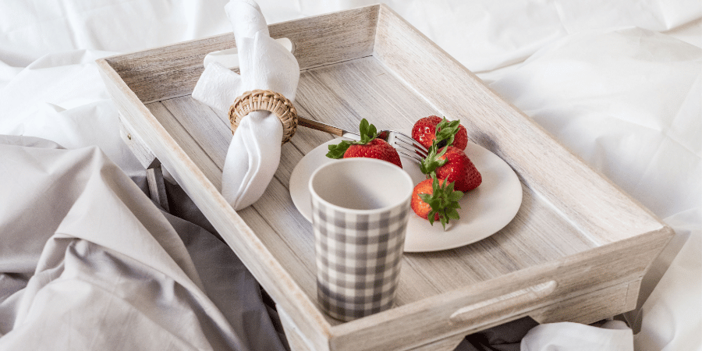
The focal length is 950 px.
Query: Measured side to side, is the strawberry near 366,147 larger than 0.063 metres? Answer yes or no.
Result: no
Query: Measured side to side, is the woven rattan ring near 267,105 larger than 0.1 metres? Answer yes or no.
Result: no
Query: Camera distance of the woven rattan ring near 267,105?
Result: approximately 91.7 centimetres
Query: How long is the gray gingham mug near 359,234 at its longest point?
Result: approximately 12.2 centimetres
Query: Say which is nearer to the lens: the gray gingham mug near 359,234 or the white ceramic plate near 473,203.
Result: the gray gingham mug
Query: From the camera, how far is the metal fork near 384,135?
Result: approximately 94.0 centimetres
